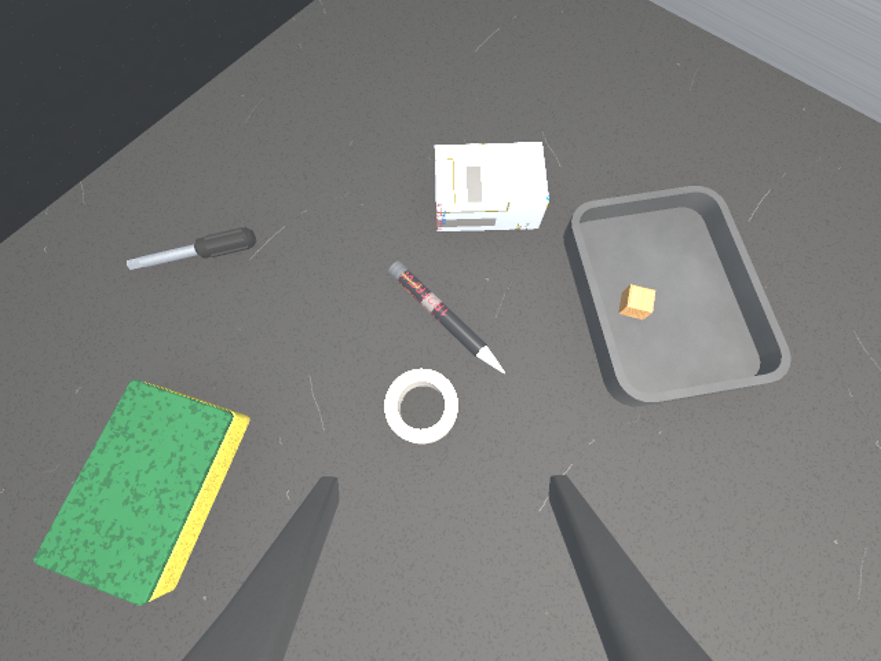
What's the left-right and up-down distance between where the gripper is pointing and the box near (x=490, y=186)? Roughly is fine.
To line the gripper up with the box near (x=490, y=186), it should move 0.04 meters right and 0.09 meters up.
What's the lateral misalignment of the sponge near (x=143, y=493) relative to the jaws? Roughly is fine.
The lateral move that lines the hand up with the sponge near (x=143, y=493) is 0.18 meters left.
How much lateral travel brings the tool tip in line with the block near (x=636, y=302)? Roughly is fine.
The TCP must translate sideways to align with the block near (x=636, y=302), by 0.14 meters right.
